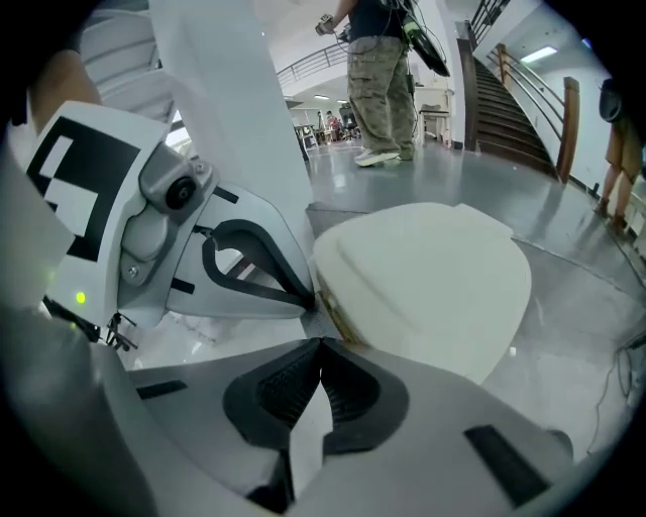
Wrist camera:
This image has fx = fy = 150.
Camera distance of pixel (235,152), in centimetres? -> 32.3 cm
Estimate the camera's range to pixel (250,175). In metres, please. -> 0.380 m
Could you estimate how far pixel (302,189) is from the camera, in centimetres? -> 54.4 cm
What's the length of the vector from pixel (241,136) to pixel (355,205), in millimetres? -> 413 mm
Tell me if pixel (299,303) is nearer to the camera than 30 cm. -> Yes
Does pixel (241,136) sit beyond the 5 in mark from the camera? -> Yes
